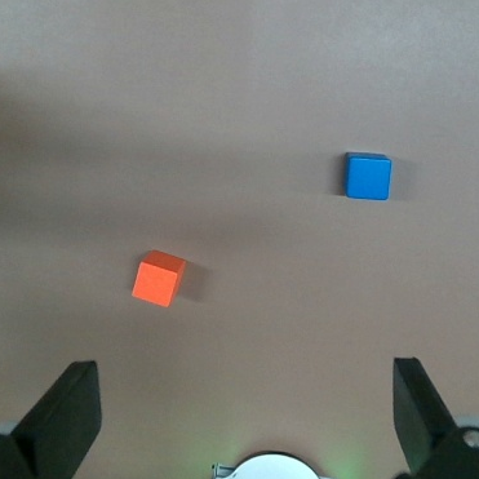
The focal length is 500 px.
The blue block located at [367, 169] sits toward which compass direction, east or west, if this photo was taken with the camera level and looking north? East
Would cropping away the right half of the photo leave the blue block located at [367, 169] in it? No
